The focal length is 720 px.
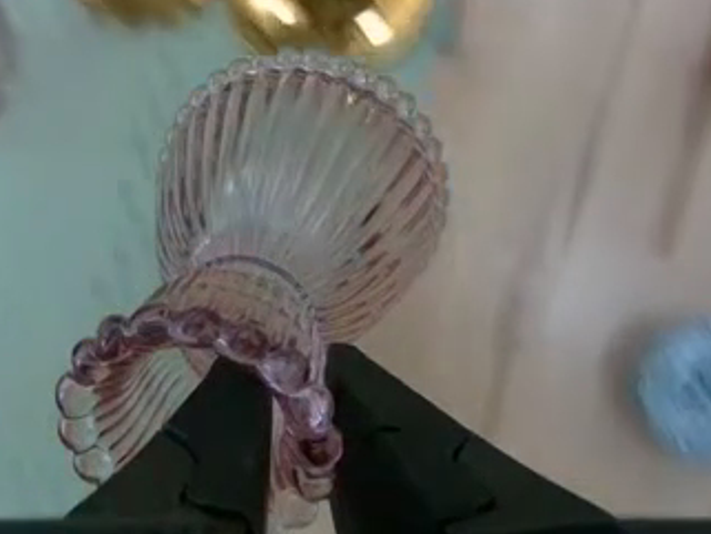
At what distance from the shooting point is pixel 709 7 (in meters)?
0.411

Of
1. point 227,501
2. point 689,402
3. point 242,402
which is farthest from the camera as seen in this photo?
point 689,402

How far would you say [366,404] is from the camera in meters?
0.085

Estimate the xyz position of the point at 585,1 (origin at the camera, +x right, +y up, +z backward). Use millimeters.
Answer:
(123, 146, -414)

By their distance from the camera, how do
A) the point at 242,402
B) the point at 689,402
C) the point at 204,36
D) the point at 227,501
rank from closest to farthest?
the point at 227,501 → the point at 242,402 → the point at 204,36 → the point at 689,402

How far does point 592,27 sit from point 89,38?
0.927 feet

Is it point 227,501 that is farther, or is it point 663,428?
point 663,428

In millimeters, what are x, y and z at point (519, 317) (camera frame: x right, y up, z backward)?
(84, -27, -400)

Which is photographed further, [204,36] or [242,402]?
[204,36]

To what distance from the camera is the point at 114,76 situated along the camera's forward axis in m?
0.243

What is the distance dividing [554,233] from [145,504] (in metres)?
0.366

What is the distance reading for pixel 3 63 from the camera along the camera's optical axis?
244 millimetres

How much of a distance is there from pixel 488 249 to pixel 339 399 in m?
0.321

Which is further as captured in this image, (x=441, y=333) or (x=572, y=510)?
(x=441, y=333)

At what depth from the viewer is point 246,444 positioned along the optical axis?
2.84 inches

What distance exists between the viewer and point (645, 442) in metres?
0.392

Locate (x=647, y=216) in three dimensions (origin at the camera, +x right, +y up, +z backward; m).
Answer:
(0.148, 0.027, -0.402)

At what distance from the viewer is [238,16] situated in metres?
0.235

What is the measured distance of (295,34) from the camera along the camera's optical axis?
0.232 metres

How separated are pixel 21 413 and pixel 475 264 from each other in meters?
0.247

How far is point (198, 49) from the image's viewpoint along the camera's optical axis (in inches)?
9.57

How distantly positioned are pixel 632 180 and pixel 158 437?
37.5 cm
